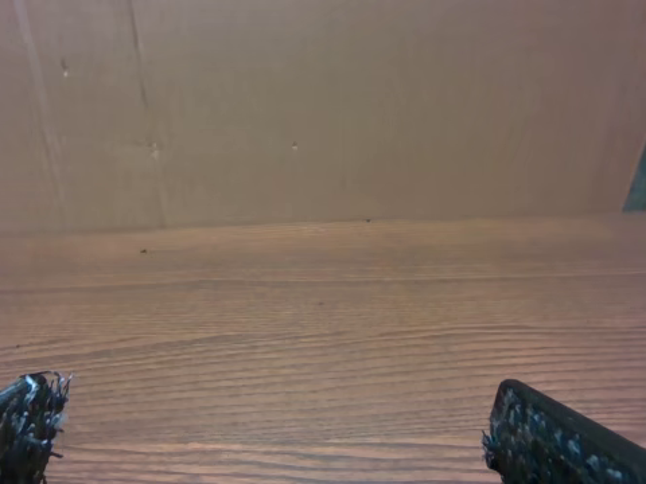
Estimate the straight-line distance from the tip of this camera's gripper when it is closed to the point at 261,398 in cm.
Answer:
25.7

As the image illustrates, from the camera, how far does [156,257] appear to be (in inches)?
21.21

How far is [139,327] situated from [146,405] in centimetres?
10.5

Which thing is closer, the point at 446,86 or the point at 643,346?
the point at 643,346

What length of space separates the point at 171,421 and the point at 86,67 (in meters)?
0.458

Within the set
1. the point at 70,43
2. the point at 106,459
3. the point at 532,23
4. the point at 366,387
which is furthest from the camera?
the point at 532,23

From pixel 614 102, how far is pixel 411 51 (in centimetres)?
27.9

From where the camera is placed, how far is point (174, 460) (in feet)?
0.924

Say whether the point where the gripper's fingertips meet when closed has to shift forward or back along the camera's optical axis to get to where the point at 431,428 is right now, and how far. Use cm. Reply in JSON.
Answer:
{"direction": "forward", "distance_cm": 21.7}

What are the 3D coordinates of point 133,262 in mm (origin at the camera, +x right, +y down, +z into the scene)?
(-237, 26, 528)

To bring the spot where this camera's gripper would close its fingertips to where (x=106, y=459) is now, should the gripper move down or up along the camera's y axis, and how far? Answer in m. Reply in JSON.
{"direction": "down", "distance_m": 0.112}

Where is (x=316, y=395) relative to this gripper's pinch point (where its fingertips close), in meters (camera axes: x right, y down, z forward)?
(0.004, 0.084, 0.241)

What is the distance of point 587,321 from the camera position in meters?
0.423

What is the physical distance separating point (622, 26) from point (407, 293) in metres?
0.430

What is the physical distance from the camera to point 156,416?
31.4cm

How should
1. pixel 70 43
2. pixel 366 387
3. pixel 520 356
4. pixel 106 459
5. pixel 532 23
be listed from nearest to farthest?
pixel 106 459, pixel 366 387, pixel 520 356, pixel 70 43, pixel 532 23

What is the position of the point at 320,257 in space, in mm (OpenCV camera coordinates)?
(-4, 19, 538)

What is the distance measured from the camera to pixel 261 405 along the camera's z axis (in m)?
0.326

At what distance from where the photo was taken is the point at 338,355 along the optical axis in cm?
37.8

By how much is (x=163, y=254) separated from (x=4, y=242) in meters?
0.254

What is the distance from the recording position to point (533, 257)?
0.537m

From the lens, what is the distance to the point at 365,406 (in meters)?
0.328

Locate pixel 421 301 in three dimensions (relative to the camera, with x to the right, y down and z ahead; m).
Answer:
(0.099, 0.061, 0.453)

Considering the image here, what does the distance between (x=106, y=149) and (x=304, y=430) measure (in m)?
0.468

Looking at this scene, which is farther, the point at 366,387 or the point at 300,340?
the point at 300,340

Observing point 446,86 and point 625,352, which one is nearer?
point 625,352

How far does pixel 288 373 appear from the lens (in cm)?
35.8
